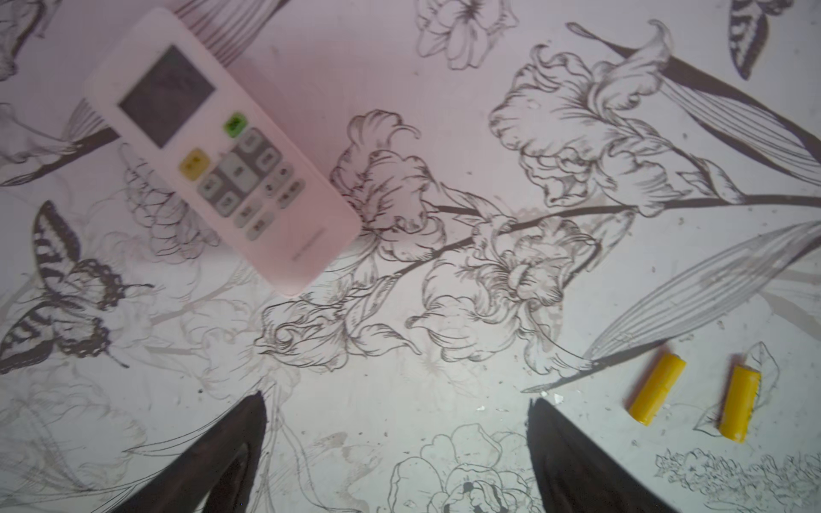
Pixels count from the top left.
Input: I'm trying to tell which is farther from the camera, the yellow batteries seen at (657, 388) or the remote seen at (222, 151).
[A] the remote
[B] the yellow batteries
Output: B
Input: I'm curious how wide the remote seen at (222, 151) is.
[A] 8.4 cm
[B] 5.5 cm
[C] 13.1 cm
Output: B
